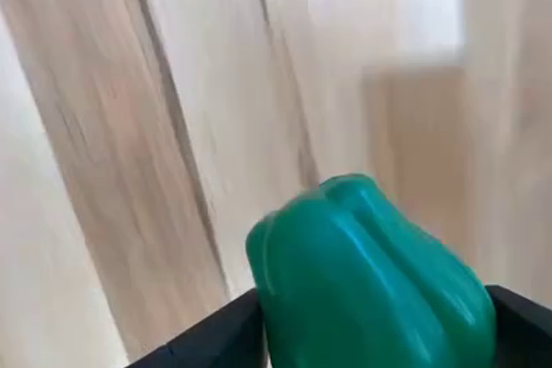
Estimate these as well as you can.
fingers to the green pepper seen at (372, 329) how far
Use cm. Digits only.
2.6

